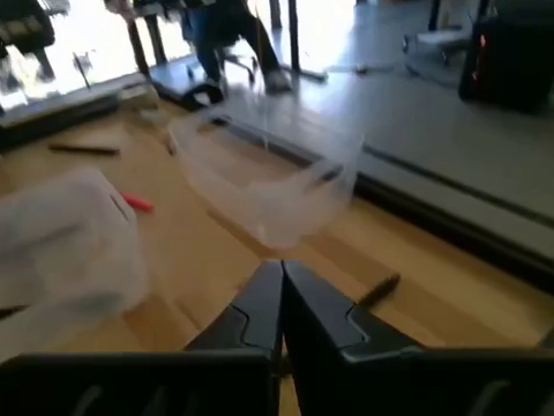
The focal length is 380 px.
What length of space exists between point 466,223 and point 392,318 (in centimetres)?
13.7

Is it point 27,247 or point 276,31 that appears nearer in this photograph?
point 27,247

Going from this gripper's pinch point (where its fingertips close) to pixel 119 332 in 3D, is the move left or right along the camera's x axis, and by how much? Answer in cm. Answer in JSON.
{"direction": "left", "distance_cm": 13.5}

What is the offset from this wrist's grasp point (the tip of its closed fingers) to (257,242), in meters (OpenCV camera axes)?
(-0.023, 0.016, 0.275)

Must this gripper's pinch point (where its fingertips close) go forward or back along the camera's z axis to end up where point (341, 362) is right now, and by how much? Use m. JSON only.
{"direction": "back", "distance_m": 0.052}

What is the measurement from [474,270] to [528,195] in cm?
178.1

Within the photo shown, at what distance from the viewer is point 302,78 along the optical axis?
333.7 centimetres

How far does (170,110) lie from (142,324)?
0.47 m

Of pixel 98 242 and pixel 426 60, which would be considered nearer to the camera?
pixel 98 242

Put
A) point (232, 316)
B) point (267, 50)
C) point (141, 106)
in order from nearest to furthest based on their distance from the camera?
point (232, 316), point (141, 106), point (267, 50)

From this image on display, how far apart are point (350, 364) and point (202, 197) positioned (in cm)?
41.5

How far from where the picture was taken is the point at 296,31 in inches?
131.95

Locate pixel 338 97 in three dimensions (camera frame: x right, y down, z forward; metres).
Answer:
(0.468, -0.848, 2.930)

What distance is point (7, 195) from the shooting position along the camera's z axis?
1.605 feet

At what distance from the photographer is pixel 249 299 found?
0.08 metres

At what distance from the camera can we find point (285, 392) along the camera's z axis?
26.4cm

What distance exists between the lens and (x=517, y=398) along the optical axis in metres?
0.04

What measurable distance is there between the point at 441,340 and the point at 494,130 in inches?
95.85

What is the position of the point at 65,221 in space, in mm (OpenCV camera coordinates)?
(-235, 15, 397)

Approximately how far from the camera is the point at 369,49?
3.78m

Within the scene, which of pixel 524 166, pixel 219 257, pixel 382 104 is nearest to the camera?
pixel 219 257

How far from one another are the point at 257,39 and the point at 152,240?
10.327 ft

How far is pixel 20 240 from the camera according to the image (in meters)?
0.38

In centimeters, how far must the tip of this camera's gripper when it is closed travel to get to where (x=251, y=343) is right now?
5.0

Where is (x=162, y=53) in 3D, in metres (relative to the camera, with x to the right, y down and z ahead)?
(-1.047, -1.400, 3.334)

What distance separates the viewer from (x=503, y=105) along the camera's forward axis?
259.3 centimetres

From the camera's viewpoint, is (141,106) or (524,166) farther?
(524,166)
